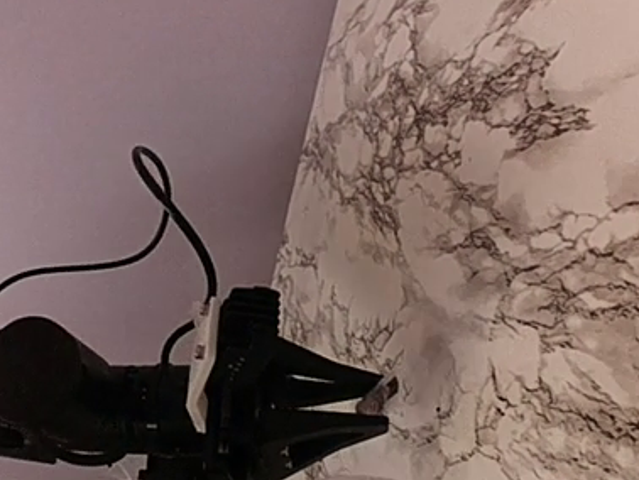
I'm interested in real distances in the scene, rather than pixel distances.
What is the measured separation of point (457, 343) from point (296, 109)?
0.564m

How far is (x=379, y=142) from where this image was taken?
20.28 inches

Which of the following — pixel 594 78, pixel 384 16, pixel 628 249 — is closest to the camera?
pixel 628 249

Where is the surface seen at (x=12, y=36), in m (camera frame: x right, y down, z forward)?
(-0.431, -0.288, 0.709)

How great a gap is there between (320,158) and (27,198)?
419mm

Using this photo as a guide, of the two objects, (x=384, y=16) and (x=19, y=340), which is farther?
(x=384, y=16)

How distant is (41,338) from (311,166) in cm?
48.1

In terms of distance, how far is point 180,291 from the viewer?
82.6 cm

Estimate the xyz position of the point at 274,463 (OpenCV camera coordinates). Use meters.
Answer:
(-0.026, 0.129, 0.318)

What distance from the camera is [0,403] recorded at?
0.250 meters

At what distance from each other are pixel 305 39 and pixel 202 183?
10.11 inches

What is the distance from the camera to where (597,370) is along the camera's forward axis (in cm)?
22.4

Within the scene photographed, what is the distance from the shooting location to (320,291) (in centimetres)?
59.2

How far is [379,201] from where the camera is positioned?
19.26 inches

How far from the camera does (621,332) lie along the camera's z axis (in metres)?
0.215

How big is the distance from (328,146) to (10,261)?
484 millimetres

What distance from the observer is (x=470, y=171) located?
35.5cm

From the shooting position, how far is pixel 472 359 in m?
0.315

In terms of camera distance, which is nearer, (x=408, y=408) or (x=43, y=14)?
(x=408, y=408)

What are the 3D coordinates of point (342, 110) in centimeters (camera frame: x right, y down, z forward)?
(2.6, -14.4, 64.0)

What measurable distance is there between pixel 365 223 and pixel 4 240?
0.549 m

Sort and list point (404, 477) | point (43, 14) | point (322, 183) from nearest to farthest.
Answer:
point (404, 477) < point (322, 183) < point (43, 14)
